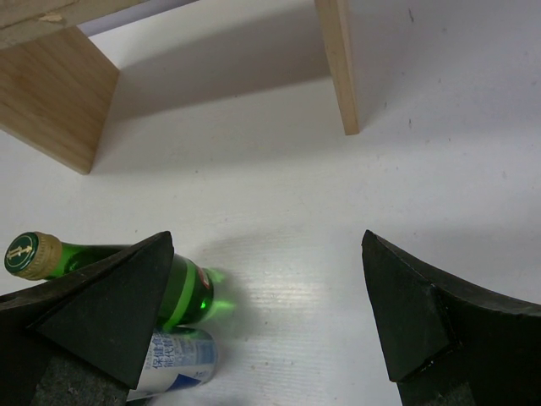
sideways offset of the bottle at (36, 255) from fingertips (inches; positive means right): -5
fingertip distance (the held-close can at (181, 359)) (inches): 7
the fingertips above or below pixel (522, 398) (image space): above
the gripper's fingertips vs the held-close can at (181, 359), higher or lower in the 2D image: higher
